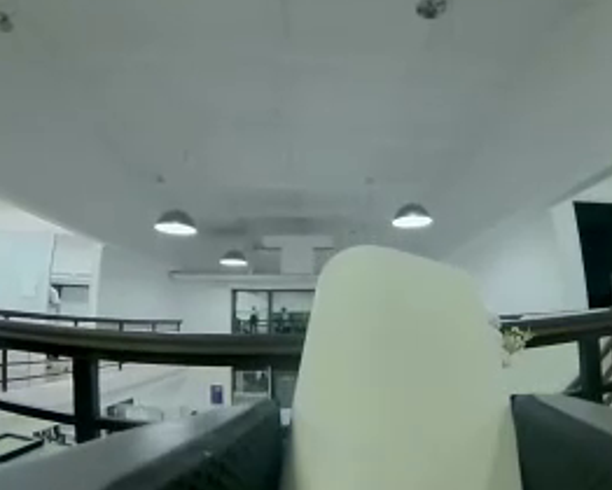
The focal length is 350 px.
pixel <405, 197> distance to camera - 17.4 feet
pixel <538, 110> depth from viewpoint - 9.5 feet
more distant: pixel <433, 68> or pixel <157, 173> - Pixel <157, 173>
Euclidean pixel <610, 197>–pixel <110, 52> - 19.1 feet
